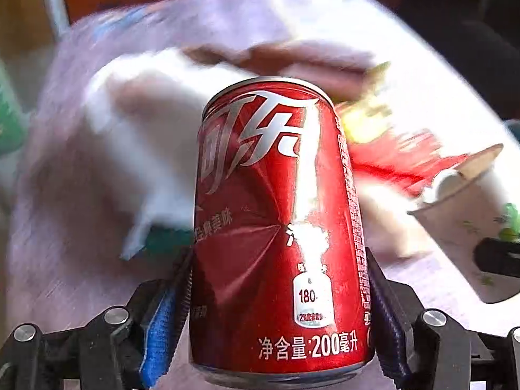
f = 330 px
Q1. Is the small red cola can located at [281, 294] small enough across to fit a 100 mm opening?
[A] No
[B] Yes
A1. [B]

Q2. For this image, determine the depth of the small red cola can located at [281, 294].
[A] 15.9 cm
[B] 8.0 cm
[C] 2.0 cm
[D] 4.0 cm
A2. [B]

